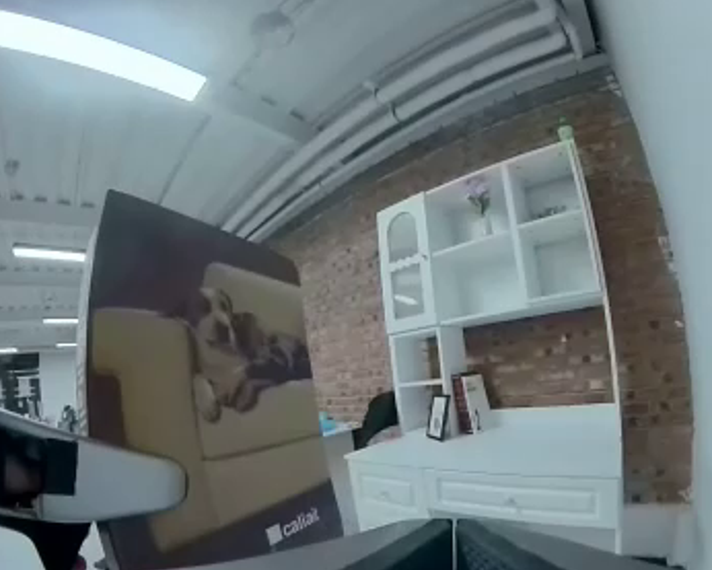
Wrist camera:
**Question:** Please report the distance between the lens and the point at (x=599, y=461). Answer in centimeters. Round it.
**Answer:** around 57 cm

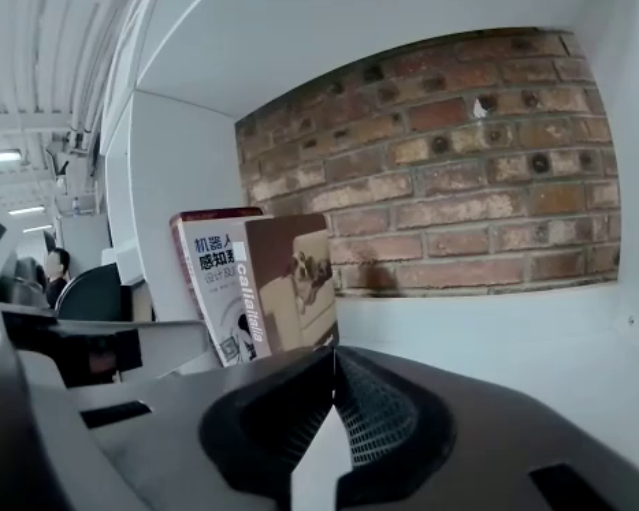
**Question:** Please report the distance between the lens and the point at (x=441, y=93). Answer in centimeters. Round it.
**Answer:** around 27 cm

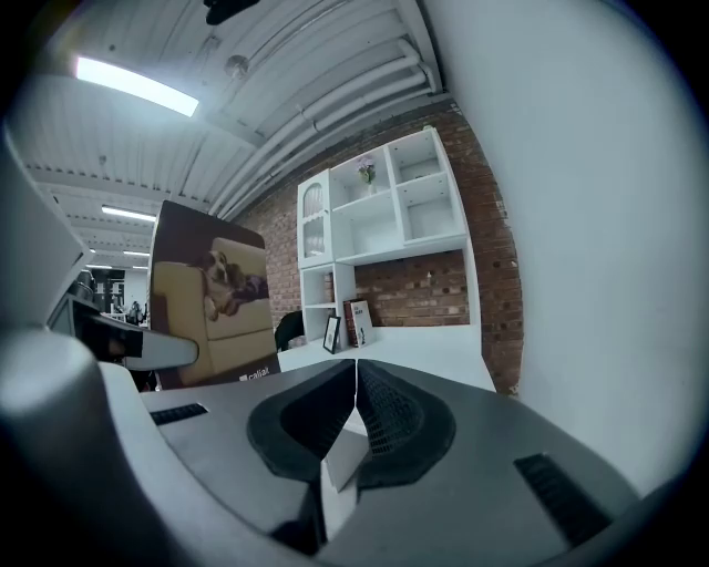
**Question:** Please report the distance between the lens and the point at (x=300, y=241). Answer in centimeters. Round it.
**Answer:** around 111 cm

